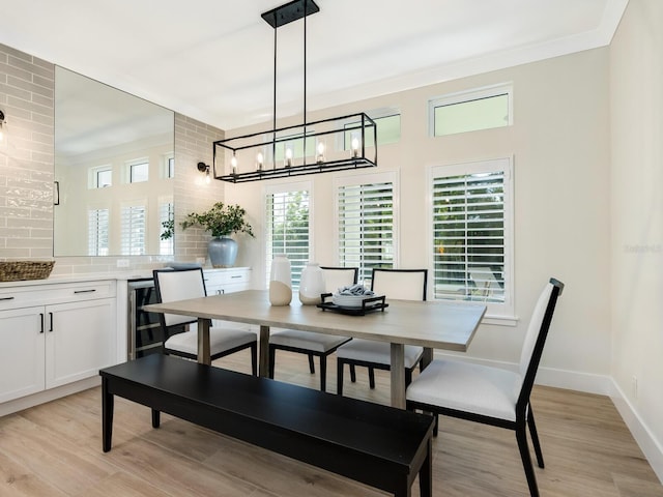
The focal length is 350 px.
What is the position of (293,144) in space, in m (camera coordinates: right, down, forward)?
(-0.50, -1.36, 4.63)

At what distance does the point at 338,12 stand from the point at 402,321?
2.36 m

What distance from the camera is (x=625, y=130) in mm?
2555

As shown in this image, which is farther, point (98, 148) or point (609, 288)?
point (98, 148)

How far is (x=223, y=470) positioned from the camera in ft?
6.40

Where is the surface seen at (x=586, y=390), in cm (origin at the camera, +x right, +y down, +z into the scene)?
(215, 120, 298)

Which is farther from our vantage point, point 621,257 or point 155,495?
point 621,257

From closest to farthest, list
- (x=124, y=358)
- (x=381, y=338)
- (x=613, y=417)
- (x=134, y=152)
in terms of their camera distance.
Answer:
1. (x=381, y=338)
2. (x=613, y=417)
3. (x=124, y=358)
4. (x=134, y=152)

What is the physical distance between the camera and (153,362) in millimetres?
2363

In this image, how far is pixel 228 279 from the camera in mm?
4492

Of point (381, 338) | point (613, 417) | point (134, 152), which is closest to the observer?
point (381, 338)

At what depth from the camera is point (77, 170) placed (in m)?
3.39

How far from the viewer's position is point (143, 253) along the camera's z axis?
402cm

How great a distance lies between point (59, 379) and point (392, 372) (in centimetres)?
279

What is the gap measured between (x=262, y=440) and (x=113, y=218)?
3090 millimetres

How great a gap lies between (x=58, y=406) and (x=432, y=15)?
4231mm

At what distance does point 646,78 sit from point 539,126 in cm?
104

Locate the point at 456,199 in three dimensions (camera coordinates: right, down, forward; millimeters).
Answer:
(1241, -489, 3518)

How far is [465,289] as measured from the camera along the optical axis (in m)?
3.46

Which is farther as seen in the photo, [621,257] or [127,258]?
[127,258]

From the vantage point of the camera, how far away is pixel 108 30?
292 cm

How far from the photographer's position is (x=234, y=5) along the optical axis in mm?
2629

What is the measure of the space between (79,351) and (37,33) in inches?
106
